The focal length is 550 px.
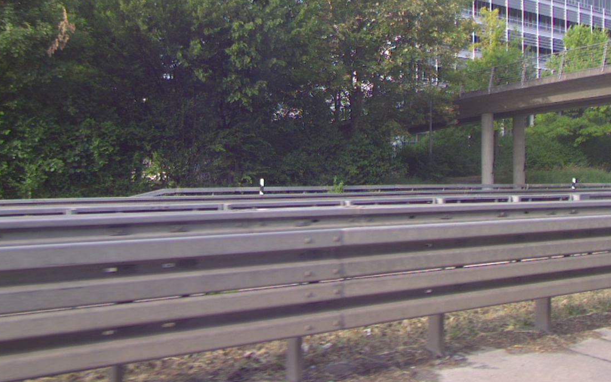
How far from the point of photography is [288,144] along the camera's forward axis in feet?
81.1

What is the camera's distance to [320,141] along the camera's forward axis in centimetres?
2462

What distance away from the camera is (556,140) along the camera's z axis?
46.2 m

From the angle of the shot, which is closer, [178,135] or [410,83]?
[178,135]

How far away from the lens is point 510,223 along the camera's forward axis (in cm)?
455

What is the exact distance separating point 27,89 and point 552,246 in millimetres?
17537

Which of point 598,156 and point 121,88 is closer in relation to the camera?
point 121,88

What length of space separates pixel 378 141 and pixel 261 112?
634cm

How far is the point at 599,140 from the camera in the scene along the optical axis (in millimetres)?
51308

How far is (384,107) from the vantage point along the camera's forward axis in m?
26.7

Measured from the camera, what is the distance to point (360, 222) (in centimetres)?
393

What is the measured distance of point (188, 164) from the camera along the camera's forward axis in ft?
67.8

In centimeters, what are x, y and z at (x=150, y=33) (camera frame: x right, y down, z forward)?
(-503, -492, 1700)

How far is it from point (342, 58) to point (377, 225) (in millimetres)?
23373

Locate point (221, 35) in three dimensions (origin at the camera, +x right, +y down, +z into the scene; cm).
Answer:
(-293, -523, 1863)

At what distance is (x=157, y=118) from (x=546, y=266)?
54.9 ft

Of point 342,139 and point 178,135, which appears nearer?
point 178,135

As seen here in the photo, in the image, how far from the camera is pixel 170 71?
20822 mm

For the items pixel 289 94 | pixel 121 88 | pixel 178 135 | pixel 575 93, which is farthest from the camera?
pixel 575 93

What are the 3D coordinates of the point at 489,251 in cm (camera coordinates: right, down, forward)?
(138, 43, 442)

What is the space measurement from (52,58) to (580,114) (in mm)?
42210

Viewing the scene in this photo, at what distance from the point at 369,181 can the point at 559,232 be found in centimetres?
1881

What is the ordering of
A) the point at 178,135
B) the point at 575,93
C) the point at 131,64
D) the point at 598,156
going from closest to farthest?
1. the point at 131,64
2. the point at 178,135
3. the point at 575,93
4. the point at 598,156
